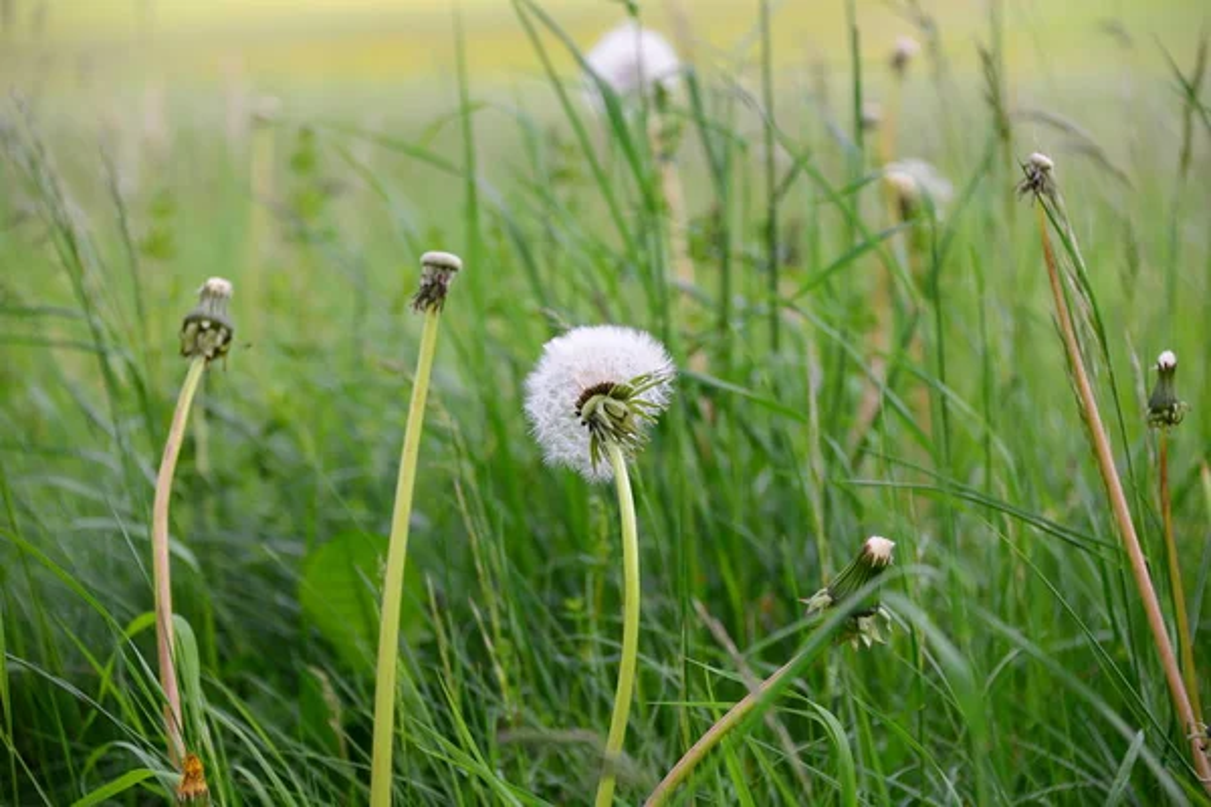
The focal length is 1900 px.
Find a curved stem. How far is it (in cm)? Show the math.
Position in the image: (164, 559)
Edge pixels: (168, 757), (196, 358)
Size in pixels = √((196 − 168)² + (757 − 358)²) = 400 px
Physical size ≈ 11.4 cm
Depth = focal length × physical size ÷ size in pixels = 1900 × 11.4 ÷ 400 = 54.1 cm
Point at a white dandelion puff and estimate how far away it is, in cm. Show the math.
Position in the image: (596, 394)
Edge pixels: (545, 456), (648, 335)
Size in pixels = √((648 − 545)² + (456 − 335)²) = 159 px
Physical size ≈ 4.5 cm
Depth = focal length × physical size ÷ size in pixels = 1900 × 4.5 ÷ 159 = 53.8 cm
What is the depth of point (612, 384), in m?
0.528
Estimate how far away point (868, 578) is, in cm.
50.2
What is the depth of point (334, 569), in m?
0.715
